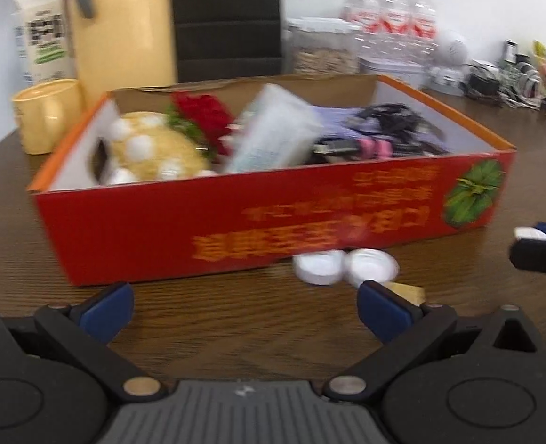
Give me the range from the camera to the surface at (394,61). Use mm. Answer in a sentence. The estimated depth of the surface at (394,61) from the camera is 545 mm.
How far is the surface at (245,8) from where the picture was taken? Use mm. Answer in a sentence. The surface at (245,8) is at a depth of 467 mm.
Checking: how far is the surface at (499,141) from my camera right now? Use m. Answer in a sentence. In this image, the depth of the surface at (499,141) is roughly 0.230 m.
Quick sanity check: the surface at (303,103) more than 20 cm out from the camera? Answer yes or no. Yes
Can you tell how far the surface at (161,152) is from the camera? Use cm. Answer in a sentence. Relative to the camera, the surface at (161,152) sits at a depth of 21.8 cm.
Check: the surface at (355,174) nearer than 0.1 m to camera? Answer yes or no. No
